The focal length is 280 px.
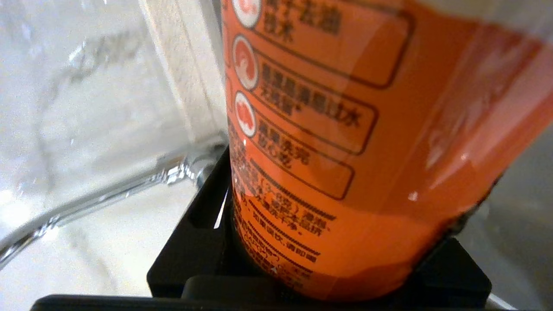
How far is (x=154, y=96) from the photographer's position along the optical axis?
424 millimetres

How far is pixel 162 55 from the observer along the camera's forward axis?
407 mm

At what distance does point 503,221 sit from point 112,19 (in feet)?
1.859

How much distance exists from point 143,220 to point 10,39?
297 millimetres

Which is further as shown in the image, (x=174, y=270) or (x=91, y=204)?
(x=91, y=204)

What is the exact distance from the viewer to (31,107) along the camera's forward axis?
1.160 feet

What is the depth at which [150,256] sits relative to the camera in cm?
49.9

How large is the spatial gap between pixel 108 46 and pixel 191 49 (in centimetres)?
10.8

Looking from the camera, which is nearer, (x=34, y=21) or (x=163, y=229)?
(x=34, y=21)

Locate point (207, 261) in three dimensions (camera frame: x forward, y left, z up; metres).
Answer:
(0.071, 0.018, -0.026)

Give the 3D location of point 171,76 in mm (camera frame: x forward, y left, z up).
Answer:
(421, 161, 125)

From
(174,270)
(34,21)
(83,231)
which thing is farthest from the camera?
(83,231)

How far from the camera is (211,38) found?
33.8 centimetres

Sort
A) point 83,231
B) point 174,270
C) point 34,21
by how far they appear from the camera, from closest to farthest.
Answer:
1. point 174,270
2. point 34,21
3. point 83,231

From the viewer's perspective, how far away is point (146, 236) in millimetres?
483

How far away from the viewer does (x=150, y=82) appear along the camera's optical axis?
1.362 ft

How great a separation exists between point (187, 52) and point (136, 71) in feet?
0.256

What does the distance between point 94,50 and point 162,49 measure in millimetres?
84

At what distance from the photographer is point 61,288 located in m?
0.448

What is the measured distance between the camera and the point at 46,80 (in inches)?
13.85

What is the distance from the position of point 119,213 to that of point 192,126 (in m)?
0.182

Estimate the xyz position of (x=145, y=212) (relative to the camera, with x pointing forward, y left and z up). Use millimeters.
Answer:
(470, 223, -90)

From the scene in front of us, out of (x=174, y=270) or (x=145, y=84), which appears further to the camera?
(x=145, y=84)
